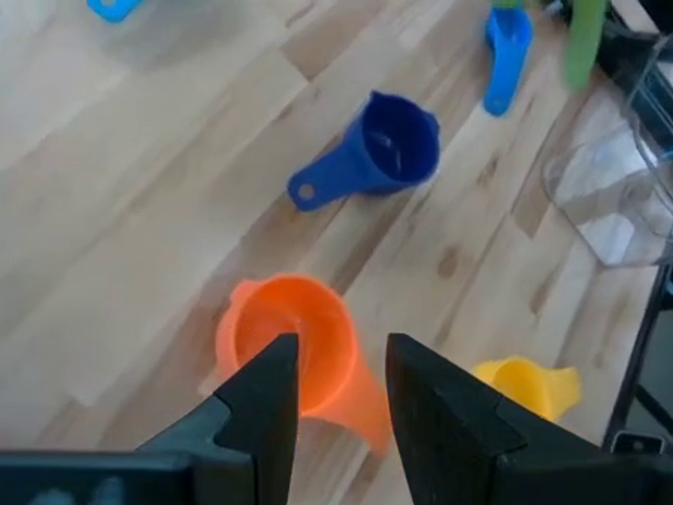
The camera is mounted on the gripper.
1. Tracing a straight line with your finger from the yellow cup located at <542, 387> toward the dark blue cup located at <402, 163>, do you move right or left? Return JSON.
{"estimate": "left"}
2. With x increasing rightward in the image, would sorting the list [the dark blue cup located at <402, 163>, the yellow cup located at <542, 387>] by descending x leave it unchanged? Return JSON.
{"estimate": "no"}
